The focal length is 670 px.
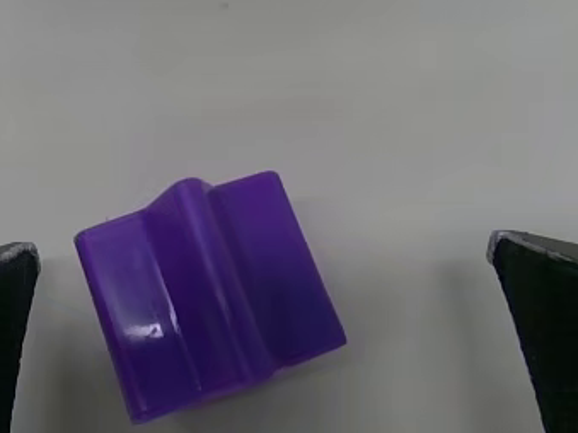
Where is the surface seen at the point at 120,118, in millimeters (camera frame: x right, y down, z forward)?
(-30, -17, 115)

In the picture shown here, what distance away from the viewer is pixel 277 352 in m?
0.096

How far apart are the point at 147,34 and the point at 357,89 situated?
41 millimetres

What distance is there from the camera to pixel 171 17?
12.4 centimetres

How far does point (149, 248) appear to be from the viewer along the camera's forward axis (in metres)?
0.095

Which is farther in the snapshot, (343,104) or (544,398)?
(343,104)

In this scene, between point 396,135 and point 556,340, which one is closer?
point 556,340

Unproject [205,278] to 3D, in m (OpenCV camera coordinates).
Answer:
(-0.011, 0.008, 0.090)

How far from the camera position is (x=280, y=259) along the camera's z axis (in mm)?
100

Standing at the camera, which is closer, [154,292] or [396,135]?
[154,292]

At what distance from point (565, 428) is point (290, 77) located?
7.3cm

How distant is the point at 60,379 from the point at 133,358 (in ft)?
0.054

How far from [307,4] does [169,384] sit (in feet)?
0.263

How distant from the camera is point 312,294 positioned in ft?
0.331

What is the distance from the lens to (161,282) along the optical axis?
0.093 meters

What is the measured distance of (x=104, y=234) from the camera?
0.094 meters

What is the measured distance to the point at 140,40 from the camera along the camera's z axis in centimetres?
12.2

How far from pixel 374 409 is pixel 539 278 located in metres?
0.034

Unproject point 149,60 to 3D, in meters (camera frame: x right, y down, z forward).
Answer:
(-0.026, -0.029, 0.121)

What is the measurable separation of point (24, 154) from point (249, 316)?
1.96 inches

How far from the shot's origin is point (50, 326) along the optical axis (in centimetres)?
10.0
